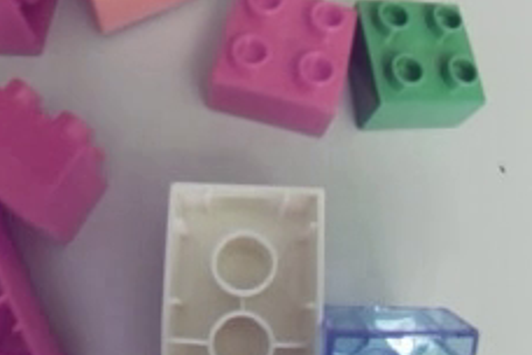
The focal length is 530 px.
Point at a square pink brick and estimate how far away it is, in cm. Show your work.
Location: (290, 31)
Endpoints: (223, 40), (347, 75)
Size in the image = sqrt((347 - 223)**2 + (75 - 40)**2) = 129 px
Physical size ~ 3.1 cm
Distance = focal length * physical size / size in the image = 530 * 3.1 / 129 = 12.7 cm
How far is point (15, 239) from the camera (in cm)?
12.7
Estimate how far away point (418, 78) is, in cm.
12.4
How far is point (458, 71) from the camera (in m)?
0.127
